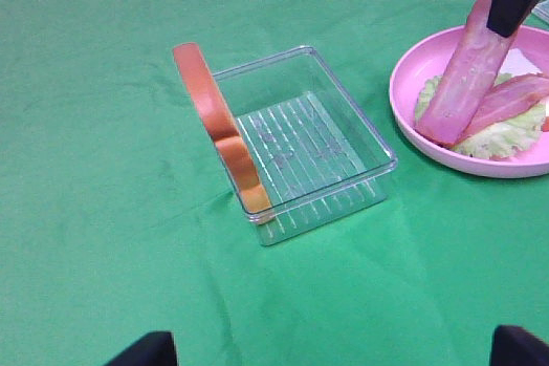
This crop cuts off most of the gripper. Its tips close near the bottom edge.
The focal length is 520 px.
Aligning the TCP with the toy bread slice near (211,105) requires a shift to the left.
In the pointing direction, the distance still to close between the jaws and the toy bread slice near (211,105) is 10.6 inches.
